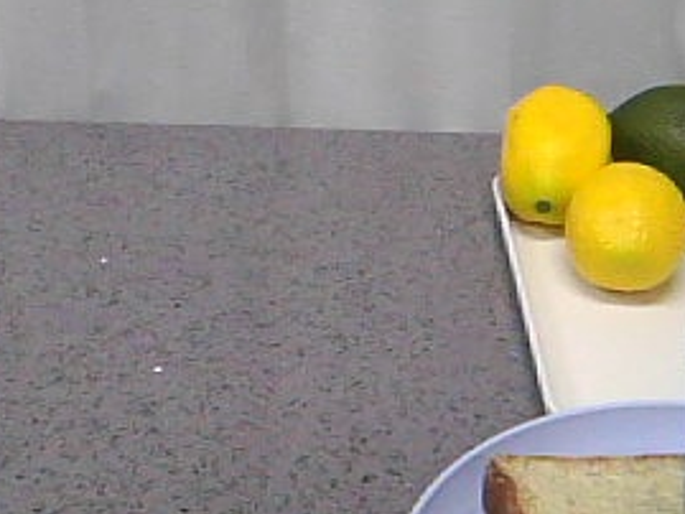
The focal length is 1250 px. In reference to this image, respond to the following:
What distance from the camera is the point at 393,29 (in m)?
0.770

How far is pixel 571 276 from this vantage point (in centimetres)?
61.7

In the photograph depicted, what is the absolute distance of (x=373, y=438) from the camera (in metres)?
0.501

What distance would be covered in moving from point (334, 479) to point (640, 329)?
177 mm

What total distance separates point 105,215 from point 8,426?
0.192 metres

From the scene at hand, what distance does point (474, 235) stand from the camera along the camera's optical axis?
660mm

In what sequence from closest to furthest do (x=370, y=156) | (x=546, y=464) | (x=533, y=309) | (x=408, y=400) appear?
(x=546, y=464) < (x=408, y=400) < (x=533, y=309) < (x=370, y=156)

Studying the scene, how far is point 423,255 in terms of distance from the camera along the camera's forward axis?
25.13 inches

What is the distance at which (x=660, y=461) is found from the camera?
404 millimetres

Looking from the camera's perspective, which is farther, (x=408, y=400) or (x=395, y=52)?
(x=395, y=52)

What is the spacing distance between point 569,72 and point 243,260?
0.272 metres

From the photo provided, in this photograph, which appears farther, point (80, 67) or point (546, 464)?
point (80, 67)

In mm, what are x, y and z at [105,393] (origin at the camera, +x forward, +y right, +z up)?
(524, -98, -56)

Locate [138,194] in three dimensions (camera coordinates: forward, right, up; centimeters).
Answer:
(69.7, -11.4, 3.5)

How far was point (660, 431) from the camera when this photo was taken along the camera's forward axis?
46.6 cm

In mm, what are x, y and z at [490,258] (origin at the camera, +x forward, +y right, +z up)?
(640, 75, 0)

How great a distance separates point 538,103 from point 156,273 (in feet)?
0.724

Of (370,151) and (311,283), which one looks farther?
(370,151)

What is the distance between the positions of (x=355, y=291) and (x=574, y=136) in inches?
5.58

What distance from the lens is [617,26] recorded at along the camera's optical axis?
76.8 cm

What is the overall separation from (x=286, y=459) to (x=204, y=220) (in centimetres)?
21.3

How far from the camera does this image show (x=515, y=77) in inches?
30.86

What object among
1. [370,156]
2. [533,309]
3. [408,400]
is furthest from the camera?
[370,156]
